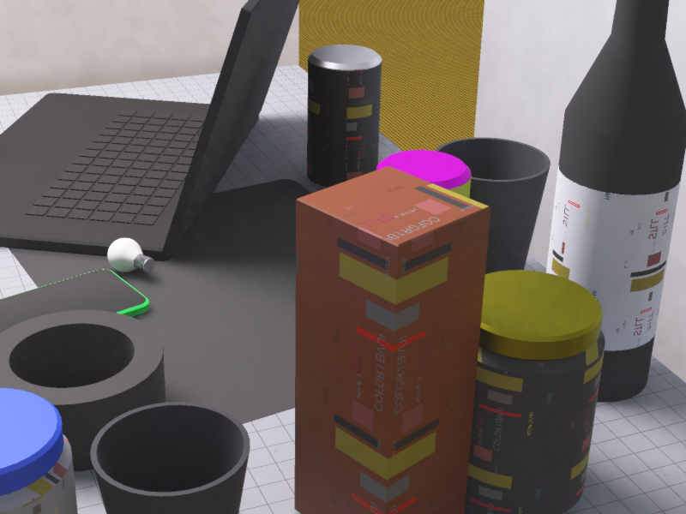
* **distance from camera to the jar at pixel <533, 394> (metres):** 0.621
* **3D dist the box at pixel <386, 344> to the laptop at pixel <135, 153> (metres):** 0.605
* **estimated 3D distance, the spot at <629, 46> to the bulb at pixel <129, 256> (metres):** 0.418
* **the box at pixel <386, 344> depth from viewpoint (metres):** 0.568
